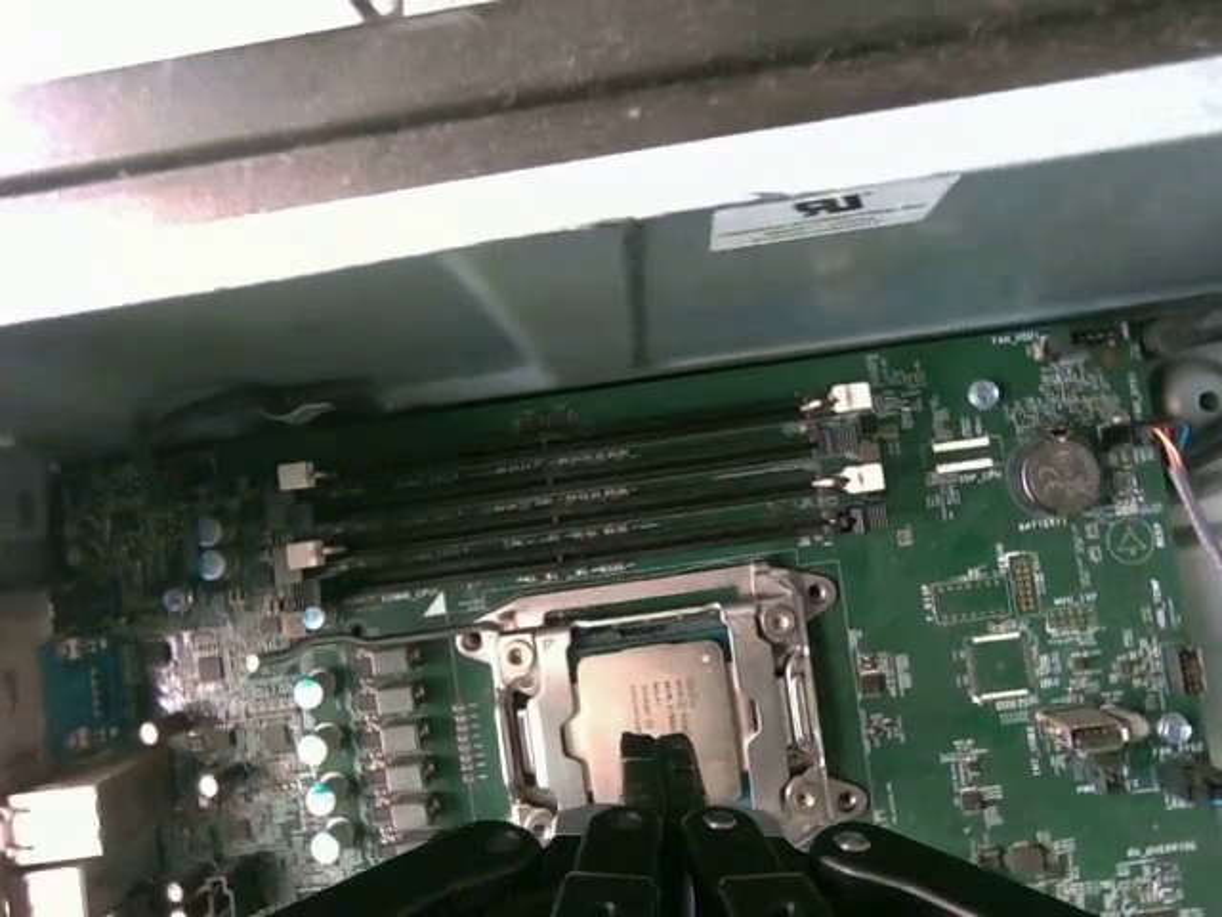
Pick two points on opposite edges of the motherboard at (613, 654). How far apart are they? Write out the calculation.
True size ≈ 30.5 cm
Edges: (46, 690), (1183, 618)
Apparent size = √((1183 − 46)² + (690 − 618)²) = 1139 px
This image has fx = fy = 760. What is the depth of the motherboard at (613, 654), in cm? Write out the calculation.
Depth = focal length × true size ÷ apparent size = 760 × 30.5 ÷ 1139 = 20.4 cm
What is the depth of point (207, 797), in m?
0.205
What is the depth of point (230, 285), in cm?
6.0
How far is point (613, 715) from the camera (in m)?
0.195
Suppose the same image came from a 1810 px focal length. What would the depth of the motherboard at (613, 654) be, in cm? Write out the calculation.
Depth = focal length × true size ÷ apparent size = 1810 × 30.5 ÷ 1139 = 48.5 cm
